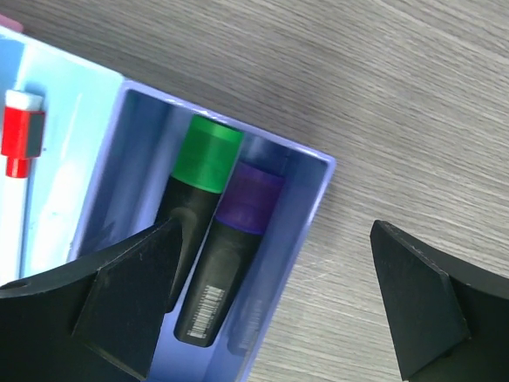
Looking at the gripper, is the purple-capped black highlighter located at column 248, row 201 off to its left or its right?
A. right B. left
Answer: B
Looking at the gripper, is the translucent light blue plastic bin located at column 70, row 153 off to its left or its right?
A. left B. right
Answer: A
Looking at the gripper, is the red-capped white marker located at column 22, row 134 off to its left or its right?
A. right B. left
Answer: B
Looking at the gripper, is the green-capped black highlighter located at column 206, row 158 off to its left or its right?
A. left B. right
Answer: A
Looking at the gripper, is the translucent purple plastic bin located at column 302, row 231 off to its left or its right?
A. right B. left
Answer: A
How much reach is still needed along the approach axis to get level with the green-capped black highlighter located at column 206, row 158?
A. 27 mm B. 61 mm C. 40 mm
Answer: A
